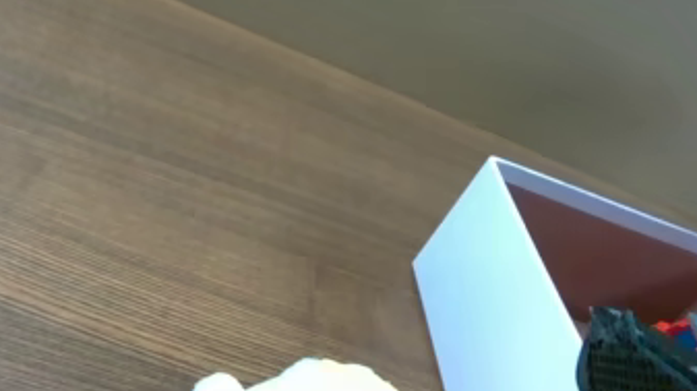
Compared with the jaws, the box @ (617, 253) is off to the right.
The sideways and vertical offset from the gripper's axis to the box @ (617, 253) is 21.9 cm to the right and 19.5 cm down.
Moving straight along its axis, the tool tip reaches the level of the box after 26.0 cm.
